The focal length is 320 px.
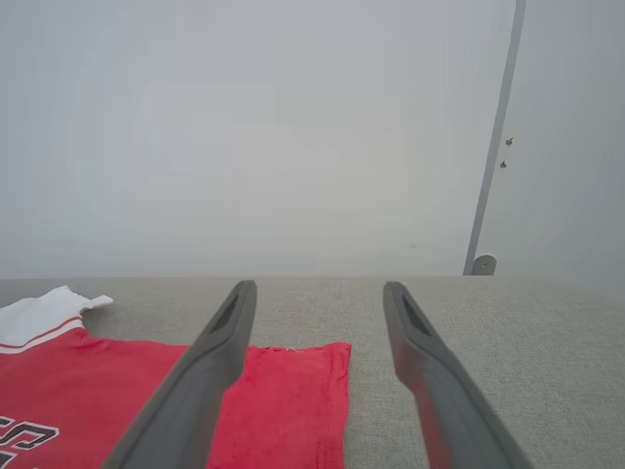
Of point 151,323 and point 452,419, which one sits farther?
point 151,323

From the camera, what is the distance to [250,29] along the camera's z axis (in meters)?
0.42

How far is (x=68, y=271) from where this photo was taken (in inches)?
25.42

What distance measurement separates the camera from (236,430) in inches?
9.29

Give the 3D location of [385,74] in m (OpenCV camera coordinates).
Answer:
(0.099, -0.218, 0.433)

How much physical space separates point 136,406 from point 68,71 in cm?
47.5

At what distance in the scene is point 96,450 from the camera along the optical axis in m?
0.23

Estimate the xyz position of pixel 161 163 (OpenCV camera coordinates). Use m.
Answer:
(-0.247, -0.116, 0.521)

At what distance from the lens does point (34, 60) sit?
447 millimetres

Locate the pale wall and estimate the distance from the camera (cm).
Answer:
[224, 129], 48.7 cm

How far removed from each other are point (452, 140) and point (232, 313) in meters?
0.47

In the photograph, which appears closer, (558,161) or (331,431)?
(331,431)

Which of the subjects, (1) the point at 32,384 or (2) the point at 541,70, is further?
(2) the point at 541,70

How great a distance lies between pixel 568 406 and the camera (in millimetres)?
236

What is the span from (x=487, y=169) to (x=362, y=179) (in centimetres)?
19.4

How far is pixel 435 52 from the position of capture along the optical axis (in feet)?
1.36

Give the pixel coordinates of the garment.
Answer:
(62, 391)

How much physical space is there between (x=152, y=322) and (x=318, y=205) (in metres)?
0.30

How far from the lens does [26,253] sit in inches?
24.95
